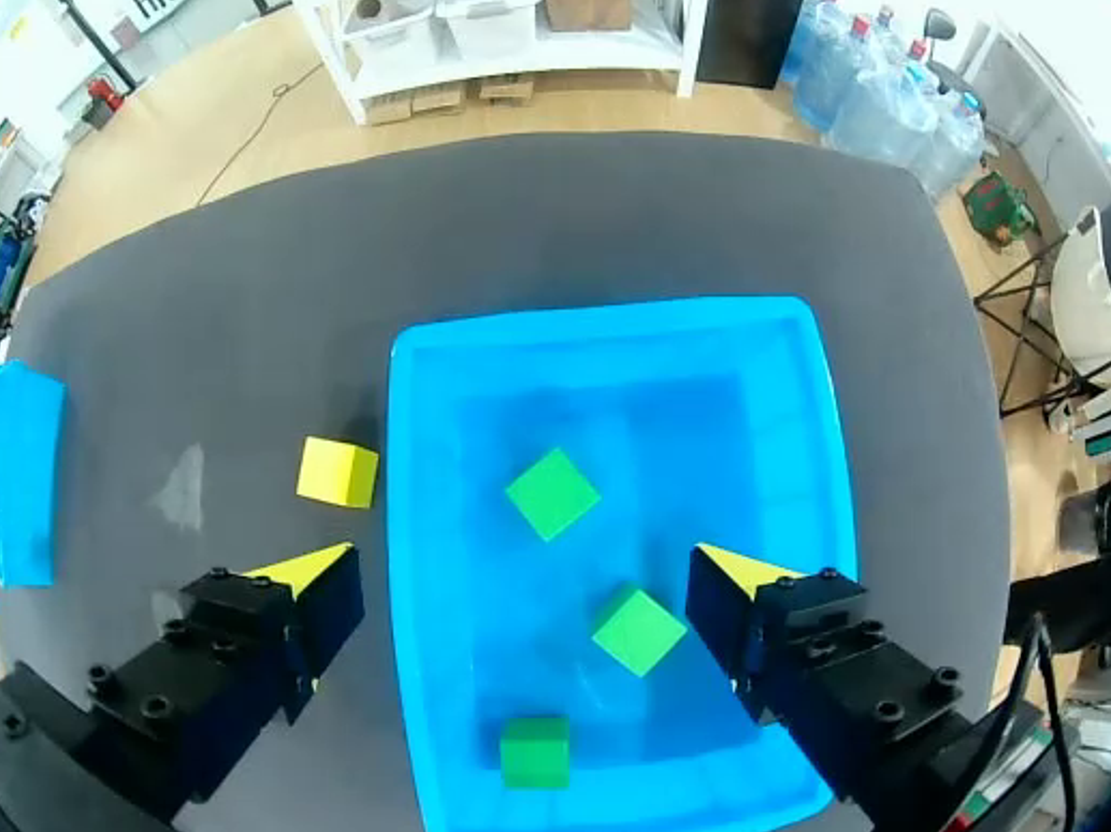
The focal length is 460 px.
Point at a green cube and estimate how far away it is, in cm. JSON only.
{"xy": [553, 493], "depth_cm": 18.3}
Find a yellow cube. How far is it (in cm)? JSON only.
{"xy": [338, 471], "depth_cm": 20.1}
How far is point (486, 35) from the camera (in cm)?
99.5
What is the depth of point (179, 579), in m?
0.221
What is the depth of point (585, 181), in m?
0.269
